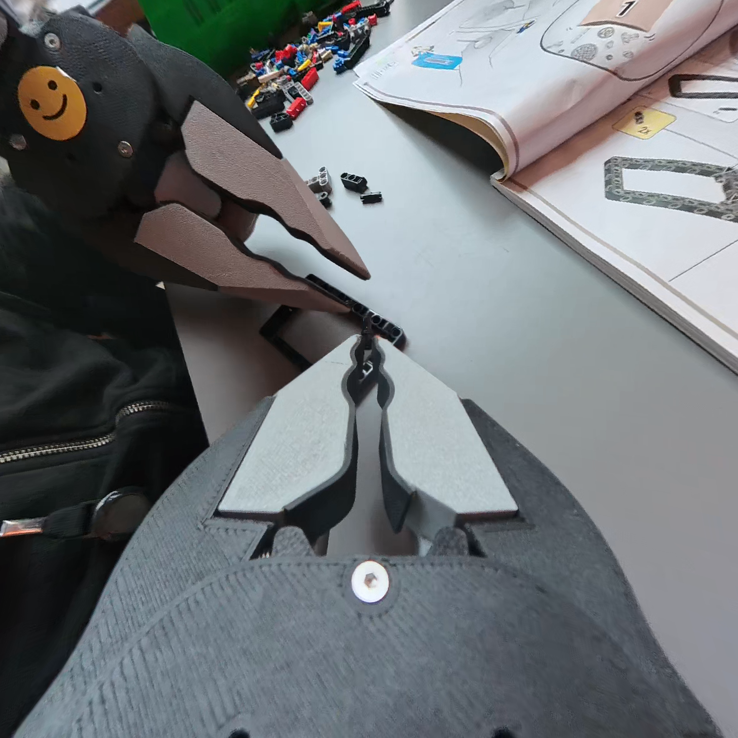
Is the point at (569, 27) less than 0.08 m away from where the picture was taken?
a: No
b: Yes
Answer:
a
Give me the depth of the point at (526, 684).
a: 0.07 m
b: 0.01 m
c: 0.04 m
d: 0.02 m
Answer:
c
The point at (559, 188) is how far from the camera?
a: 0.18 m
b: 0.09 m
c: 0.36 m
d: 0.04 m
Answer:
a
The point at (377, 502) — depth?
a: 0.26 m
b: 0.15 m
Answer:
b
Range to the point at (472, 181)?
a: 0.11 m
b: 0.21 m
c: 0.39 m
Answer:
b
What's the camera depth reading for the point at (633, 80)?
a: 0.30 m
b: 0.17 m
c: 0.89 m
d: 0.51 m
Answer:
b
